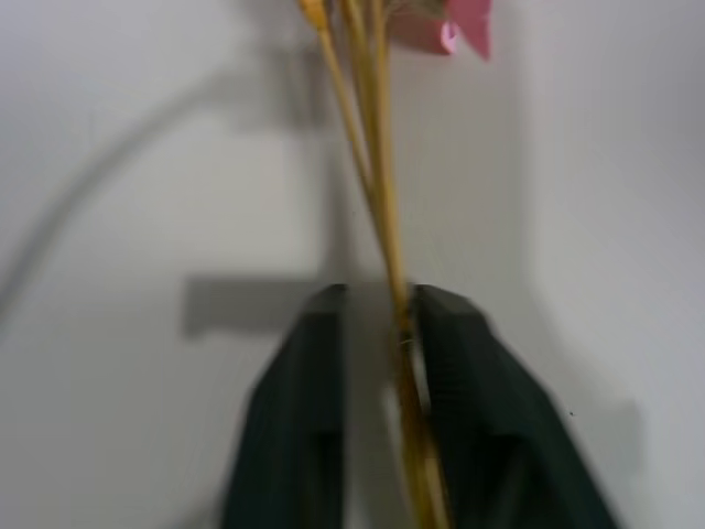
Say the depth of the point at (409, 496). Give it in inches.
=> 3.5 inches
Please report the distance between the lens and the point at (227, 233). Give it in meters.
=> 0.103 meters
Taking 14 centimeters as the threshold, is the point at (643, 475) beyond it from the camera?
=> no
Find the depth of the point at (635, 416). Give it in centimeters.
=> 9.9 centimeters
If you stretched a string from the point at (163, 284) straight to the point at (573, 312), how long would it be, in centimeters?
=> 9.7 centimeters
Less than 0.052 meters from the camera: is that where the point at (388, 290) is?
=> no
